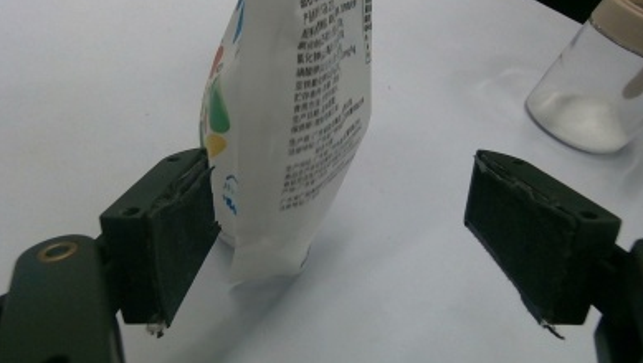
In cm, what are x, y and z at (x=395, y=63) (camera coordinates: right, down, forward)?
(6.4, -10.2, 30.8)

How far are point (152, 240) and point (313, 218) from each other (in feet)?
0.206

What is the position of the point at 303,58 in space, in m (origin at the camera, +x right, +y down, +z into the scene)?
(-0.004, -0.029, 0.083)

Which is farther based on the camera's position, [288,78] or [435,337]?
[435,337]

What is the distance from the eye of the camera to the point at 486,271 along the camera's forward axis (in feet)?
0.603

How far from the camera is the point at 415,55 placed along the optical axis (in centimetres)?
32.6

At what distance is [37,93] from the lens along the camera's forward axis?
0.196 m

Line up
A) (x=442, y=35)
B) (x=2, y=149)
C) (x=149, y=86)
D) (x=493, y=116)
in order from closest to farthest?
(x=2, y=149) < (x=149, y=86) < (x=493, y=116) < (x=442, y=35)

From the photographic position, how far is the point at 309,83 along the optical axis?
0.088 m

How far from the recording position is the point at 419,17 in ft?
1.273

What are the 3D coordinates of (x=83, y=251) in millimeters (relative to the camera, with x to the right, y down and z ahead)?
(-45, 13, 67)

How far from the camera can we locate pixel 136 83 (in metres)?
0.219

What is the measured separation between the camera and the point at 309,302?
0.152 metres

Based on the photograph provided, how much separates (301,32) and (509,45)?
394mm

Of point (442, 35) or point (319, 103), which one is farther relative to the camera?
point (442, 35)

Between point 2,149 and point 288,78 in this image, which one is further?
point 2,149

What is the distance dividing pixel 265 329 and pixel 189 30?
0.757 feet

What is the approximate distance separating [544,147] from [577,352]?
0.159 metres

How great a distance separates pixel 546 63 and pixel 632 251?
0.383 metres

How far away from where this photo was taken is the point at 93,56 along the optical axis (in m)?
0.227

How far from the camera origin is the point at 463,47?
361mm

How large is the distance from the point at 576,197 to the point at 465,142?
0.606ft

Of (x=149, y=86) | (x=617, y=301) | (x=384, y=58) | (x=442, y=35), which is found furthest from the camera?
(x=442, y=35)
